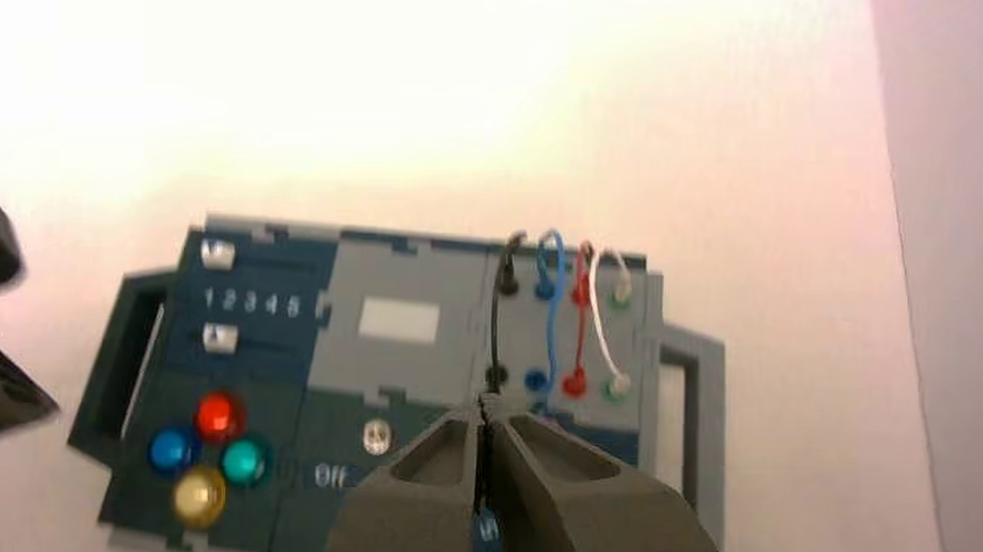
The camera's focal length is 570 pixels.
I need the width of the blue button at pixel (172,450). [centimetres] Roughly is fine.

3 centimetres

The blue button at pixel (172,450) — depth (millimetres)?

332 millimetres

